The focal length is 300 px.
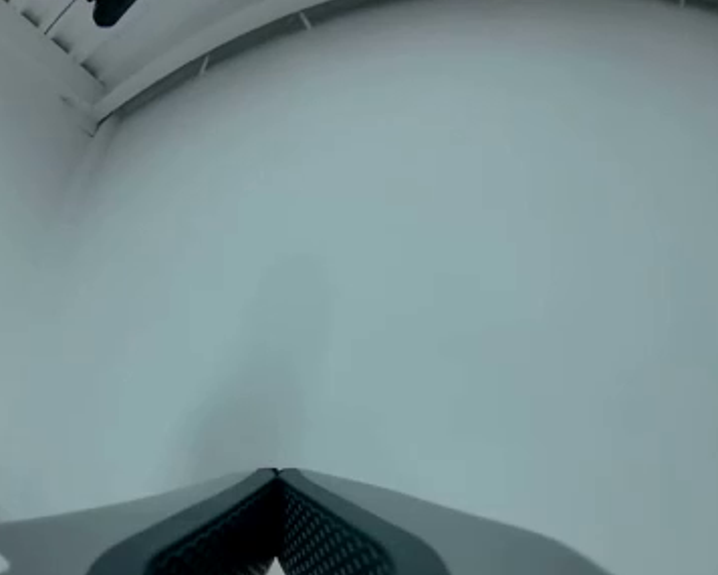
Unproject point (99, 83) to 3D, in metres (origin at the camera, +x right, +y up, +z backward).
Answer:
(-1.492, 1.348, -1.297)

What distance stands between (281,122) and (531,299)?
2.887ft

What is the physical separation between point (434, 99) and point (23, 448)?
74.67 inches

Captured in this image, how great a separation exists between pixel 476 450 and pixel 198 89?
173.7 centimetres

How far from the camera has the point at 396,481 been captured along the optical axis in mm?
482

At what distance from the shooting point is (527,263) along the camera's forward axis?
0.59m

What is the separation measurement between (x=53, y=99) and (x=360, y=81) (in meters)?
1.78

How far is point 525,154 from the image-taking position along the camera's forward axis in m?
0.68

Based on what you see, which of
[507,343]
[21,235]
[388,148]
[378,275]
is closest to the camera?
[507,343]

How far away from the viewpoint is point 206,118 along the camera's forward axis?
3.568ft

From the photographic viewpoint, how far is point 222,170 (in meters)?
0.92

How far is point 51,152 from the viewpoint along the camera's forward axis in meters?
1.10

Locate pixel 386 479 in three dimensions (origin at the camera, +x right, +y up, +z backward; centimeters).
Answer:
(6.1, -33.4, -48.5)

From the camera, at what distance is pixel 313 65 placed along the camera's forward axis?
1.03m

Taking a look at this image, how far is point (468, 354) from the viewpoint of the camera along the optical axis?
0.55m

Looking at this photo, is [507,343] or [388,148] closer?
[507,343]

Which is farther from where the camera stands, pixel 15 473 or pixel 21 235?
pixel 21 235

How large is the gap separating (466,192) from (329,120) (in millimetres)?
476

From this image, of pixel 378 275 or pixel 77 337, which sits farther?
pixel 77 337

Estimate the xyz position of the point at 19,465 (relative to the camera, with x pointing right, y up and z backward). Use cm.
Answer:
(-130.2, -68.3, -60.0)

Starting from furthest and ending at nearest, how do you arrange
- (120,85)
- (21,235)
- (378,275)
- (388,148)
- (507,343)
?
(120,85) > (21,235) > (388,148) > (378,275) > (507,343)

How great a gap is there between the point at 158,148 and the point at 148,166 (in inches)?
4.04

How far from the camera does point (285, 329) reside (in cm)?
64.4
